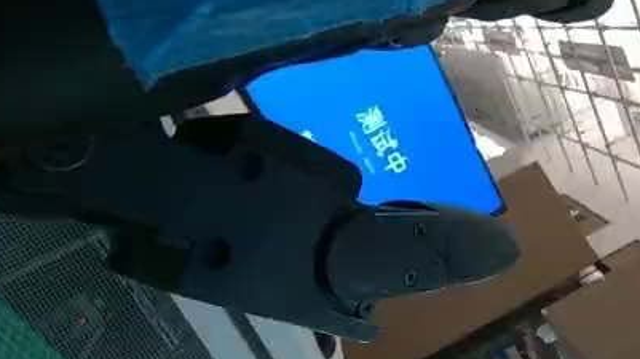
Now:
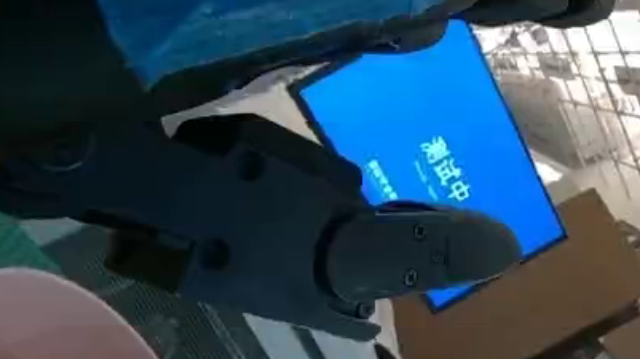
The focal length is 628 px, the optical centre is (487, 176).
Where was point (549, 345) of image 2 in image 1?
[493, 318]
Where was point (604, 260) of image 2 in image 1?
[546, 234]
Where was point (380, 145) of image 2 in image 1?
[316, 118]
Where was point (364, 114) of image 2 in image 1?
[296, 82]
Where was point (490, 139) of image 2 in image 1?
[428, 110]
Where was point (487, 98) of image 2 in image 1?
[425, 67]
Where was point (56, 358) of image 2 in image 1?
out of view
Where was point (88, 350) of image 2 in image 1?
out of view
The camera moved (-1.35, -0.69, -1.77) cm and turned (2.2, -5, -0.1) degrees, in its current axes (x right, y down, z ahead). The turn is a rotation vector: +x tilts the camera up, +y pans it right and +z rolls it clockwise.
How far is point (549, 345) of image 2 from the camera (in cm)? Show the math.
Match in image 1: (493, 318)
Lens distortion: small
With the camera's turn undone = (493, 318) rotated by (-2.2, 5, 0.1) degrees = (548, 344)
Shift in x = 548 - 549 = -1 px, too small to triangulate
Depth by eye ≈ 331.8 cm
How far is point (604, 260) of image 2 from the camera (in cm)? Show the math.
Match in image 1: (546, 234)
Lens distortion: small
With the camera's turn undone = (546, 234) rotated by (-2.2, 5, 0.1) degrees = (602, 259)
Shift in x = 602 - 604 = -2 px, too small to triangulate
Depth by eye ≈ 350.5 cm
